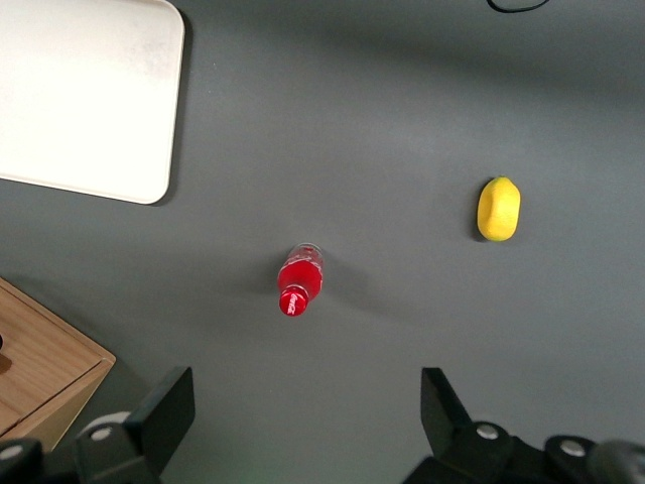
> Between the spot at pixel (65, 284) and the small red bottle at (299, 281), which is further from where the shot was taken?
spot at pixel (65, 284)
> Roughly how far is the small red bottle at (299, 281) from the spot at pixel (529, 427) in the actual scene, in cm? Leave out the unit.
47.1
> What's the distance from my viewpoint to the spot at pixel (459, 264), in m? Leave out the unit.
0.565
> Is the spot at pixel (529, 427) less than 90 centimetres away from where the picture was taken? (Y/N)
Y
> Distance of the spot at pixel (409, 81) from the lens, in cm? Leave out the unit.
52.3
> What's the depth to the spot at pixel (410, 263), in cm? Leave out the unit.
56.6
